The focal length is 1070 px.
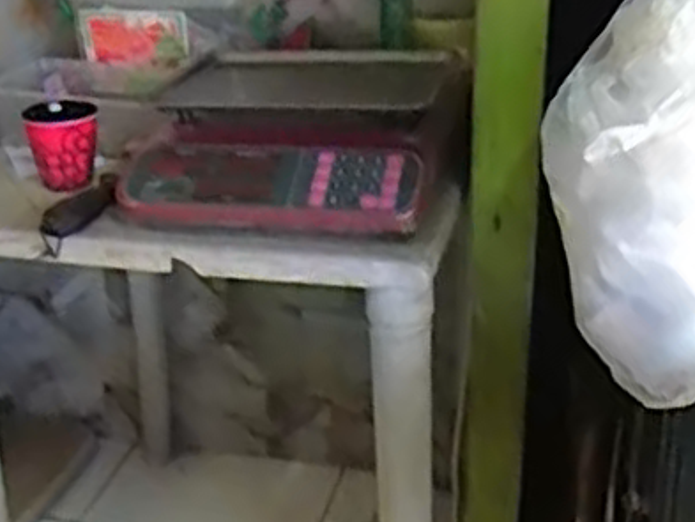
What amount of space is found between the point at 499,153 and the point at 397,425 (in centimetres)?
30.3

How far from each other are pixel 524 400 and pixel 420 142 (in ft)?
1.20

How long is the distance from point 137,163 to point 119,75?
325 mm

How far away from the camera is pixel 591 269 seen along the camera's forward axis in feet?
2.62

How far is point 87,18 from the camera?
1.36 m

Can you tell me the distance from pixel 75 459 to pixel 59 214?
2.769 ft

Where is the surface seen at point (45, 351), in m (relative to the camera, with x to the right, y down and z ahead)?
(-0.530, 0.158, 1.864)

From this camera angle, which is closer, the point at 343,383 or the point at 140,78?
the point at 140,78

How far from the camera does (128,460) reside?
6.045 feet

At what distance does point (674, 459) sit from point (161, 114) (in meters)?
0.62

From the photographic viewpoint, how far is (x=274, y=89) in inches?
51.44

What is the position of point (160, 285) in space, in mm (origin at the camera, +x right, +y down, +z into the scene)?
(-302, 40, 1716)

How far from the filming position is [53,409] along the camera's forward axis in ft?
6.41

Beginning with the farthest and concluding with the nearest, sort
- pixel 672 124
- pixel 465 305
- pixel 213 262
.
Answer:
pixel 465 305 > pixel 213 262 > pixel 672 124

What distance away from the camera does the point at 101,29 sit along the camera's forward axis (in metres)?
1.37

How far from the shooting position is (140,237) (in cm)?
107.6

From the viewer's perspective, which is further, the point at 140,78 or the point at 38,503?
the point at 38,503

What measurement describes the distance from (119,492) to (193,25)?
80.0cm

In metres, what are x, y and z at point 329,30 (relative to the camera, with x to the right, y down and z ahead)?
(-0.026, -0.331, 1.540)

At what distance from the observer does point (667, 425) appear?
101.2 centimetres

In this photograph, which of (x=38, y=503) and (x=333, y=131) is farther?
(x=38, y=503)

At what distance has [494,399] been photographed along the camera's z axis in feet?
4.21

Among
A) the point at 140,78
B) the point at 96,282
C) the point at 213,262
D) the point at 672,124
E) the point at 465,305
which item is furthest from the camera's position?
the point at 96,282
